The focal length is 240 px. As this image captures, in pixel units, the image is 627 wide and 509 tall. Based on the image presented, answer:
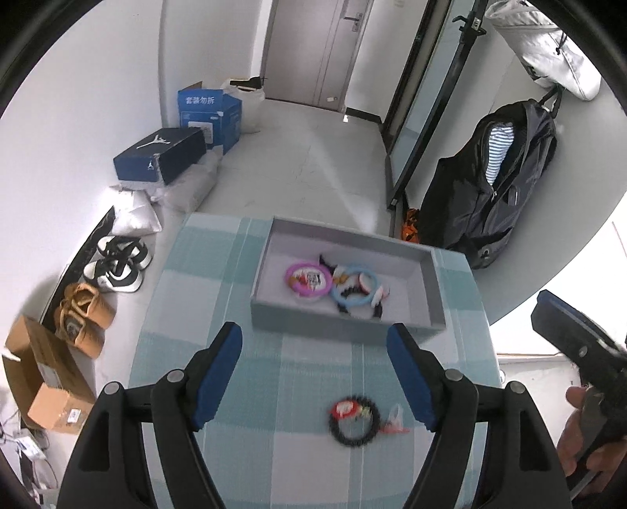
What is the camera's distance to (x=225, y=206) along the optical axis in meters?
0.921

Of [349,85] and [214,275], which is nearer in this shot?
[214,275]

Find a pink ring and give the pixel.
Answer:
[292,274]

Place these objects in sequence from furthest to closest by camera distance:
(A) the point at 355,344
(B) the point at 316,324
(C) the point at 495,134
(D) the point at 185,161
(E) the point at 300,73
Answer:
1. (E) the point at 300,73
2. (D) the point at 185,161
3. (C) the point at 495,134
4. (A) the point at 355,344
5. (B) the point at 316,324

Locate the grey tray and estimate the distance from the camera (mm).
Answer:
(431, 290), 237 mm

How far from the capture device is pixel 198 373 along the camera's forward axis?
2.84 inches

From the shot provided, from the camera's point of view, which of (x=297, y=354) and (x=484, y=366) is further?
(x=484, y=366)

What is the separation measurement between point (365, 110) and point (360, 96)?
157 mm

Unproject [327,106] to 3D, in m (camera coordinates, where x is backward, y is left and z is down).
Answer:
(-1.964, -0.134, -1.559)

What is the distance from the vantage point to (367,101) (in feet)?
6.087

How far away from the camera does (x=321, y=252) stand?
272mm

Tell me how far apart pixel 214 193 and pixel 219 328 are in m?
0.894

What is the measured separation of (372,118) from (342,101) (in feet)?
1.094

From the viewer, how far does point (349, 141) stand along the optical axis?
1.542 meters

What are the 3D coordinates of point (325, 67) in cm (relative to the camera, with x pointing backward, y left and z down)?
(-164.9, -11.2, -182.1)

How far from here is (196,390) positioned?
0.213 feet

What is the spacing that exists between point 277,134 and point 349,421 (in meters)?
1.608

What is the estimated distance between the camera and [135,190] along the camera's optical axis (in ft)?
2.330

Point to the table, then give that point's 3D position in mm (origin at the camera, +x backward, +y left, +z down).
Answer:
(220, 274), at (-255, 104, 8)

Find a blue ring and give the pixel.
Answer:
(345, 300)

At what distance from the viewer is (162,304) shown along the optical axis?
0.715ft
